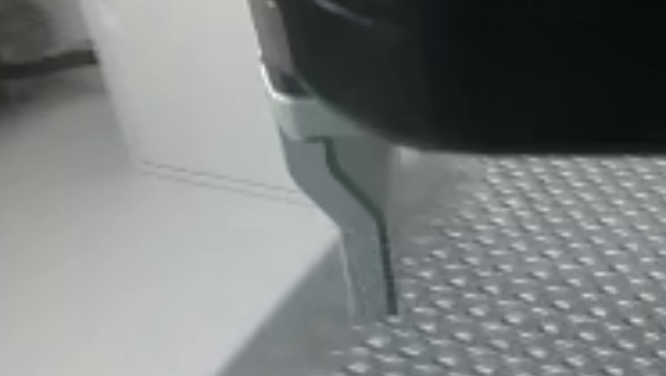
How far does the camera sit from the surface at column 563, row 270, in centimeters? About 57.8 cm.
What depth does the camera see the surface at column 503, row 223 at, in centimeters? About 62.2 cm.
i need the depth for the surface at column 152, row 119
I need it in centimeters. About 196.5 cm.
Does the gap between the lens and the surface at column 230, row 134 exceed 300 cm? No.
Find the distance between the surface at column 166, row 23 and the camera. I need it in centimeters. About 181.7 cm.
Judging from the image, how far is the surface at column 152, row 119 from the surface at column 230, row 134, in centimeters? About 16.0 cm.
